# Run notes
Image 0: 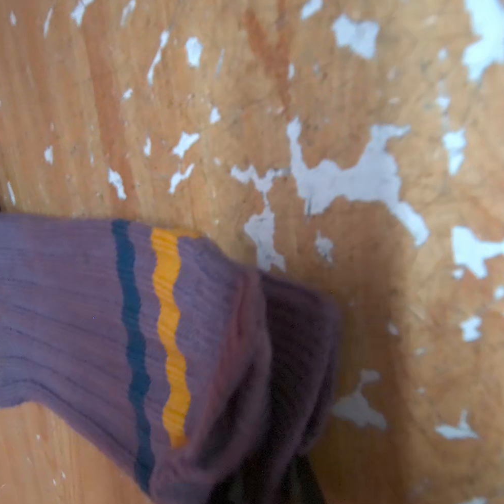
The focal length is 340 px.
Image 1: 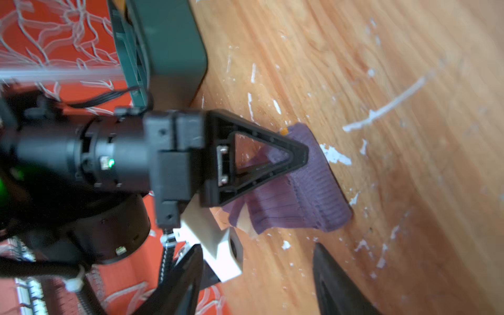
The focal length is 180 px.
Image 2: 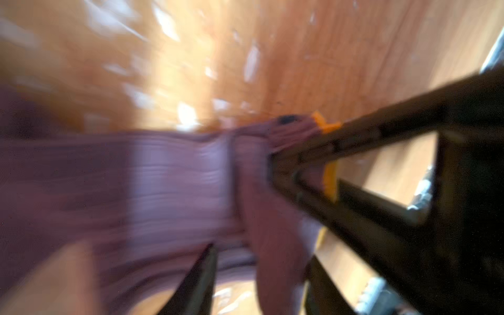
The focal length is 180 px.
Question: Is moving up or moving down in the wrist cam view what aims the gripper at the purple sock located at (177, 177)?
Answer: Up

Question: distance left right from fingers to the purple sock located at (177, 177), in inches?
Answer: 1.5 inches left

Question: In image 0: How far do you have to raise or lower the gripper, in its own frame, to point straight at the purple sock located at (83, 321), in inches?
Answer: 0.4 inches up

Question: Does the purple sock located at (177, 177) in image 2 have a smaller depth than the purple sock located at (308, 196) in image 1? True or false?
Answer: True

